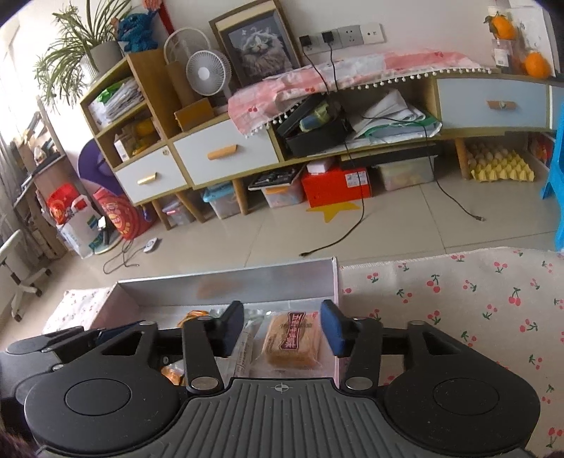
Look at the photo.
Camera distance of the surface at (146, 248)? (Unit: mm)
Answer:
1141 millimeters.
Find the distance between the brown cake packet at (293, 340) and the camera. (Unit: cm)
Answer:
18 centimeters.
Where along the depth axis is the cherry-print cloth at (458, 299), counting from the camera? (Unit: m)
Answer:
0.17 meters.
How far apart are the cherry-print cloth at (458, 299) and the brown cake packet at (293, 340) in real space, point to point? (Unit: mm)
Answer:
135 millimeters.
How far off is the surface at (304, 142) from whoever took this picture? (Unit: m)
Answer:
0.78 meters.
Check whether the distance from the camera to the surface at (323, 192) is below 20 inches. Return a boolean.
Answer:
False
